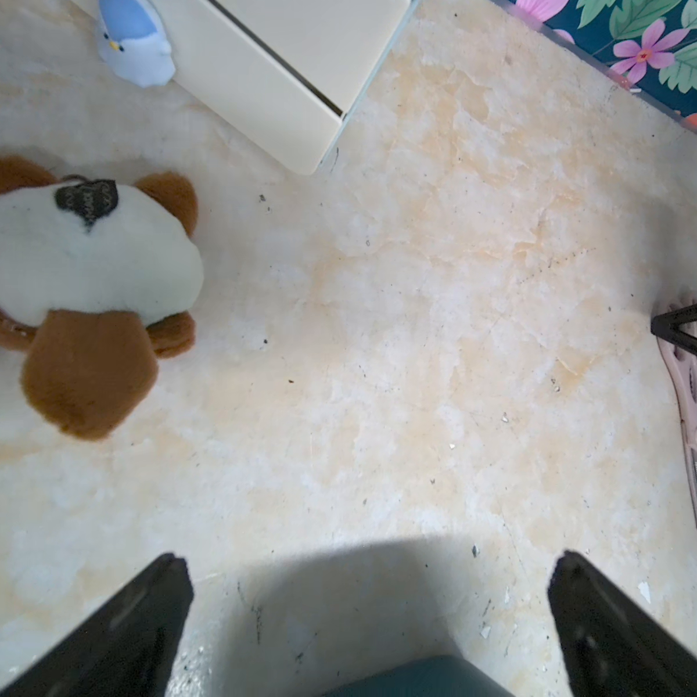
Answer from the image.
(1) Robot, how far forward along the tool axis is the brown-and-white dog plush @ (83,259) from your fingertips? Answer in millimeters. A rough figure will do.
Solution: Looks like 72 millimetres.
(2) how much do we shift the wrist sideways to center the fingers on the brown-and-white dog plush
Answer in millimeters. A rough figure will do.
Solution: Close to 102 millimetres to the left.
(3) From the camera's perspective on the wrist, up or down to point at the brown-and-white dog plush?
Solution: The gripper should go up.
